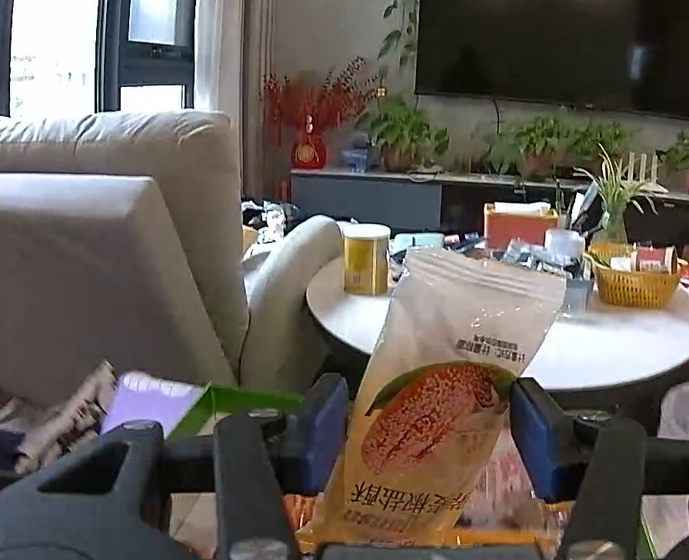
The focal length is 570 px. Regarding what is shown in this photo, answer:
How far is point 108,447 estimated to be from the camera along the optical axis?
8.3 cm

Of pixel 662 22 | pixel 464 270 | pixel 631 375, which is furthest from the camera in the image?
pixel 662 22

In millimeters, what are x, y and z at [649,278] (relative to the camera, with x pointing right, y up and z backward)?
(542, -1, -916)

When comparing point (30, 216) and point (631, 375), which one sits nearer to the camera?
point (30, 216)

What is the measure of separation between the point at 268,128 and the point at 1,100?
142.9 centimetres

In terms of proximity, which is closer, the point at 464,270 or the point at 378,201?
the point at 464,270

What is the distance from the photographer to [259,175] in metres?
2.595

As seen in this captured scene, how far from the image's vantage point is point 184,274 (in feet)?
2.260

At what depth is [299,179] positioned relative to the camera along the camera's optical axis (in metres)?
2.485

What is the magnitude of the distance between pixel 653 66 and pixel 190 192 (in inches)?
90.65

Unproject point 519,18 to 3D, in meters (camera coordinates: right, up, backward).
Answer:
(0.741, 1.151, -2.227)

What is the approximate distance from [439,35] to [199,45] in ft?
3.438

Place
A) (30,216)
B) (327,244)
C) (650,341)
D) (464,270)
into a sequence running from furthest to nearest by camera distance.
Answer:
(327,244) > (650,341) > (30,216) > (464,270)

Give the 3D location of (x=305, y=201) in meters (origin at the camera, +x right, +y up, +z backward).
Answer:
(-0.175, 0.346, -2.510)

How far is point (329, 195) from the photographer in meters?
2.480

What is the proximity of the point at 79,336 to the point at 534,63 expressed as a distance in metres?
2.210

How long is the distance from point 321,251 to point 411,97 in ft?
5.123

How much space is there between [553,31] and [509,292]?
250.4cm

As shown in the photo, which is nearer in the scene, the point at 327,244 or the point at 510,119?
the point at 327,244

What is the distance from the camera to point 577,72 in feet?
7.377

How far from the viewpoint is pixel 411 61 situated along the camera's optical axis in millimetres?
2412

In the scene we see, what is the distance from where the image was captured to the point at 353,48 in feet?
8.021

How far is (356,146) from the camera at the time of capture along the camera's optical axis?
8.310 ft
